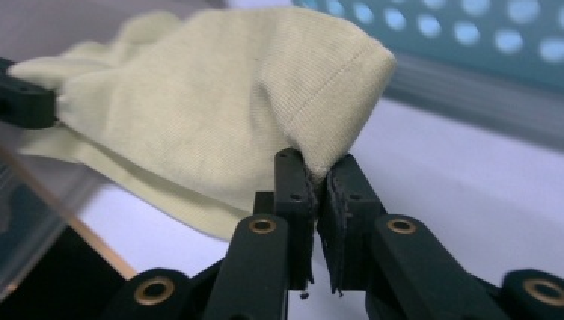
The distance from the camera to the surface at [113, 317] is 5cm.
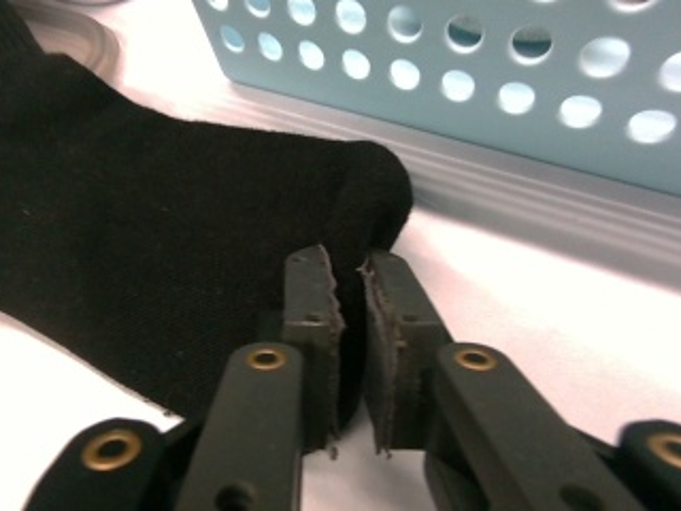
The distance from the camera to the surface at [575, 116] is 12cm.
